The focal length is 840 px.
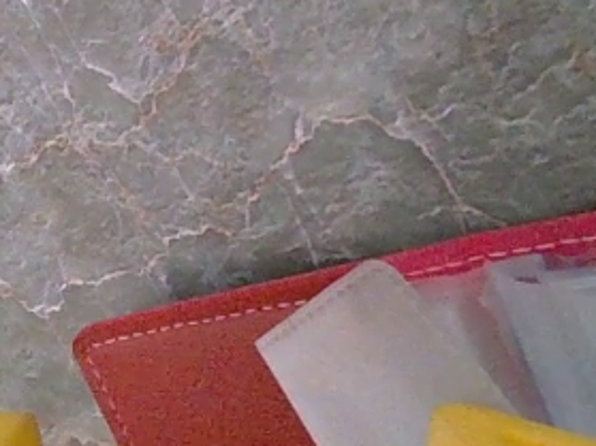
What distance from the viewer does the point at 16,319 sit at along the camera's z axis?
17.9 centimetres

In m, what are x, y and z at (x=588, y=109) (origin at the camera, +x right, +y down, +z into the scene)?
(0.033, -0.013, 0.096)

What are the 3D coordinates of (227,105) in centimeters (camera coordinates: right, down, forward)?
(-1.1, -1.8, 12.3)

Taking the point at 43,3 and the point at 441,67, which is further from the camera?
the point at 43,3

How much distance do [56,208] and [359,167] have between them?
6.7cm

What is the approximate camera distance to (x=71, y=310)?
0.167 m

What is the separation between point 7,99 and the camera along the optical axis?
0.492 feet

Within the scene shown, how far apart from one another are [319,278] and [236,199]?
0.77 inches

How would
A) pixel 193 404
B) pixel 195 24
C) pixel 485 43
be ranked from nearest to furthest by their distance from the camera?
pixel 485 43
pixel 195 24
pixel 193 404

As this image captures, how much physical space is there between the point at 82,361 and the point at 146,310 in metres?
0.018

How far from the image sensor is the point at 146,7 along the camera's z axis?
124mm

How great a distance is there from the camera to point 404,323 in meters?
0.108

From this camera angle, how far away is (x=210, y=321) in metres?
0.133

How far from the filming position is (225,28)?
4.63 inches

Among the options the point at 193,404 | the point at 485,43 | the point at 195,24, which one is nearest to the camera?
the point at 485,43

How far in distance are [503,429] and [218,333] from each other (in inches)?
2.23

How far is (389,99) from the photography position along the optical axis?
0.357 feet

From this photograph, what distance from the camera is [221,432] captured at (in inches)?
5.57

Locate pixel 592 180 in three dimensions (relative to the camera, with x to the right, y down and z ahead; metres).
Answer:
(0.034, -0.005, 0.100)

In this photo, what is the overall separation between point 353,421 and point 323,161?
0.035 meters

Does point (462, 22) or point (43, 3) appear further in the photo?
point (43, 3)

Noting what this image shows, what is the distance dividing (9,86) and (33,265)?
3.9 centimetres

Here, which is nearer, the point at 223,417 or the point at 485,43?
the point at 485,43
